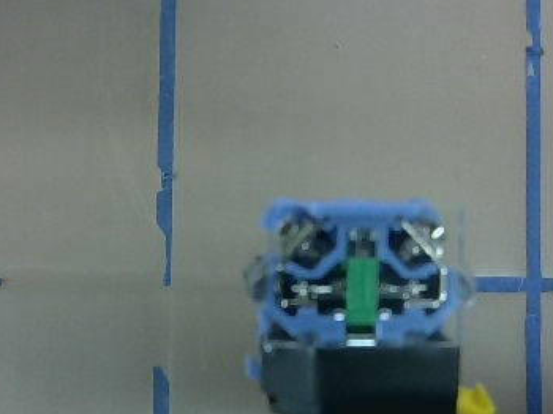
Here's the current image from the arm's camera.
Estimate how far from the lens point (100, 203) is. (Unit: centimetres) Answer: 46.9
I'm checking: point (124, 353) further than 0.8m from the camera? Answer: no
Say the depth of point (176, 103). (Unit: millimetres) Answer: 476
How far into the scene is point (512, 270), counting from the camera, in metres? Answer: 0.474
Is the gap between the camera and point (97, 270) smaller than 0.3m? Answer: no
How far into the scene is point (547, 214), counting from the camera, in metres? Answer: 0.478
